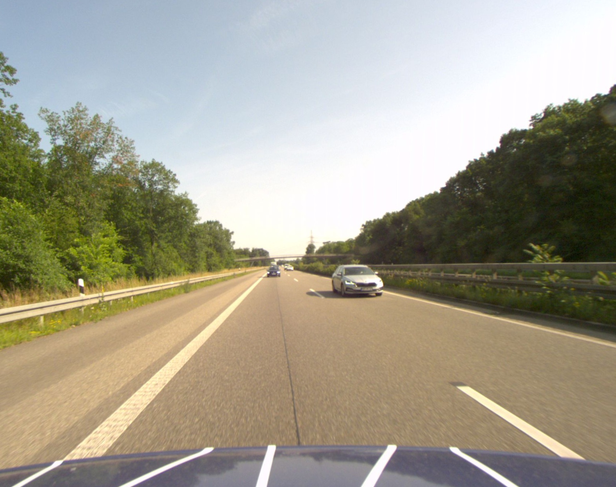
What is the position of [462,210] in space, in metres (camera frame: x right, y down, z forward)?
(33.79, -7.07, 84.46)

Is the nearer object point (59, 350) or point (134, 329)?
point (59, 350)

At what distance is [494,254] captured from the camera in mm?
71161

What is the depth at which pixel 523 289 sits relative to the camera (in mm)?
11368

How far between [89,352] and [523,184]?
212 ft

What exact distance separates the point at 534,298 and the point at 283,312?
24.6 ft

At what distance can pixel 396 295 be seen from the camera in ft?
58.4

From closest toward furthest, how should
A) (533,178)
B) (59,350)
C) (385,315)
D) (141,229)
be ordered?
1. (59,350)
2. (385,315)
3. (533,178)
4. (141,229)

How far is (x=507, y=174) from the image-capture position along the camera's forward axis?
6501cm

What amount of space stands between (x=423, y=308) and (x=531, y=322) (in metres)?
3.60

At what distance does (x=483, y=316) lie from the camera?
35.4 ft

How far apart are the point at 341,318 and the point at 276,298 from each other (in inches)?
275

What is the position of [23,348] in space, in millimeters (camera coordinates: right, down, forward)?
(-6255, 2293, 7033)

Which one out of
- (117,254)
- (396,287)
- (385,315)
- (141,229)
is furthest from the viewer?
(141,229)

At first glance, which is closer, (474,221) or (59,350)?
(59,350)

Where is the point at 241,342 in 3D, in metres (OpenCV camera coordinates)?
(-1.50, 2.18, 7.58)

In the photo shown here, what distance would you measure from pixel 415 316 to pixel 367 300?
473 centimetres

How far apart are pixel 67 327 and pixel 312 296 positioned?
11264 mm

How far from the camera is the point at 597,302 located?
888 centimetres

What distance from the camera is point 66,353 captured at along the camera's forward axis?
6.67 metres

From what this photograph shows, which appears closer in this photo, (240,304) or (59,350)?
(59,350)

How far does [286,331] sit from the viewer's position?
8800mm

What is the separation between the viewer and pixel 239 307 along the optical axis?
14.1m
